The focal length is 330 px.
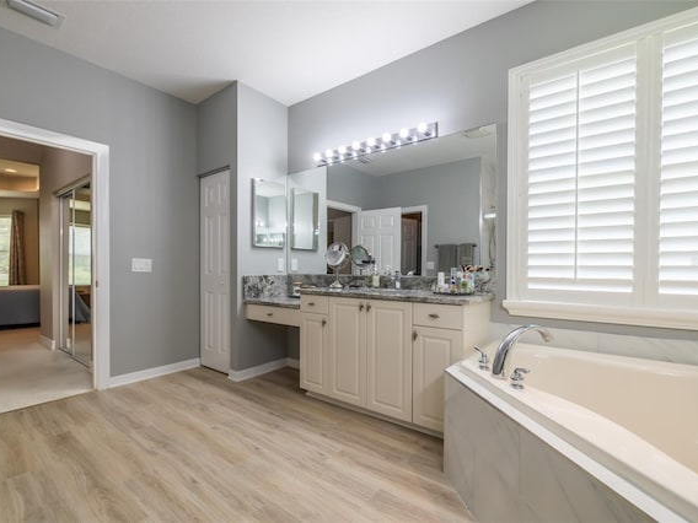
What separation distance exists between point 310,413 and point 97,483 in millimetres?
1254

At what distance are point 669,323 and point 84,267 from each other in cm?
501

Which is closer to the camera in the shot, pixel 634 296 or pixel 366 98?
pixel 634 296

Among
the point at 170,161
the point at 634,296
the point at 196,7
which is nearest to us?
the point at 634,296

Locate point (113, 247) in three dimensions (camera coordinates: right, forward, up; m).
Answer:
(-2.10, 2.90, 0.13)

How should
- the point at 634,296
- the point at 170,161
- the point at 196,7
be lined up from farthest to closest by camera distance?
the point at 170,161, the point at 196,7, the point at 634,296

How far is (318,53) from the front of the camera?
266 centimetres

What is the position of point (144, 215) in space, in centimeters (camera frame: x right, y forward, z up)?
(-196, 311, 44)

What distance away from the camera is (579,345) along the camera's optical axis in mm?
1971

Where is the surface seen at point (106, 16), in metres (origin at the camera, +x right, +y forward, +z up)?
(-1.66, 2.22, 1.68)

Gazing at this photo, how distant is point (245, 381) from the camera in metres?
3.06

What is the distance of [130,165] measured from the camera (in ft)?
9.91

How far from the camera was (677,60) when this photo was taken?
1717 mm

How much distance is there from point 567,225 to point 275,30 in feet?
7.76

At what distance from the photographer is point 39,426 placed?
2150 millimetres

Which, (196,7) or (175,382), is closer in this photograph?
(196,7)

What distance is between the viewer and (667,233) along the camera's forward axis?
5.68 feet

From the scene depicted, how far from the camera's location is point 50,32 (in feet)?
7.78

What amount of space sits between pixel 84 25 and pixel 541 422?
3.56 meters

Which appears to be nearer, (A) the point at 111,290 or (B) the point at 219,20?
(B) the point at 219,20

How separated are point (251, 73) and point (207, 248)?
1751 mm

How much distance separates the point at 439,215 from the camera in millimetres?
2574

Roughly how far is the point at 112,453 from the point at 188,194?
2440mm
